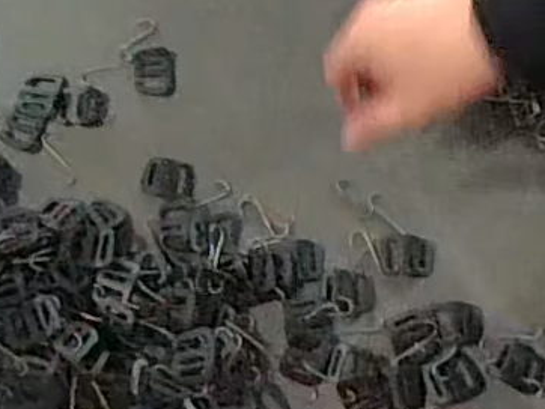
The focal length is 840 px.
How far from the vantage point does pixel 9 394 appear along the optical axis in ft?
1.600

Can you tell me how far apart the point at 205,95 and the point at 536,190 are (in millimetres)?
224

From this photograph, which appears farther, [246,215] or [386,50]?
[246,215]

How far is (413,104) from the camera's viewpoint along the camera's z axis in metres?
0.424

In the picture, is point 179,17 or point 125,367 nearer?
point 125,367

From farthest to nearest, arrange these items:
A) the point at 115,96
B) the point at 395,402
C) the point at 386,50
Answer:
the point at 115,96 → the point at 395,402 → the point at 386,50

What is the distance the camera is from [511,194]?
0.523 m

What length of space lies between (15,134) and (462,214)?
11.54 inches

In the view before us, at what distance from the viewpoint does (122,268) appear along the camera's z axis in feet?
1.706

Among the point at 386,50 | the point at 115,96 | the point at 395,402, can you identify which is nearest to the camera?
the point at 386,50

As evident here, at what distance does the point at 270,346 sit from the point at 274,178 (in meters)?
0.108

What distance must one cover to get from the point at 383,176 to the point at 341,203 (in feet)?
0.106

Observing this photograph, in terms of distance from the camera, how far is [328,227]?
526 millimetres

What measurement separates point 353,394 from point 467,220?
130mm

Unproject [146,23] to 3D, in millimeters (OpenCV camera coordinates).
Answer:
(-85, -123, 569)

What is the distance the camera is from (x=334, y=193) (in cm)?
53.4

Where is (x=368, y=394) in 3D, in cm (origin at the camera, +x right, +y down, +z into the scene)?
(5.7, 11.4, 50.1)

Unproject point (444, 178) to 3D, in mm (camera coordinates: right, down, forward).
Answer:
(110, -17, 530)

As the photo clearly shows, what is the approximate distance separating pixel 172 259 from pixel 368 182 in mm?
132

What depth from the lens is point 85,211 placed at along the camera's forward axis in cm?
53.3

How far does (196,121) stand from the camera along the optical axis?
556 mm

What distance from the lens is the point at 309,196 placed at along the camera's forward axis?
0.535 m

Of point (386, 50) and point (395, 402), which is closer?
point (386, 50)
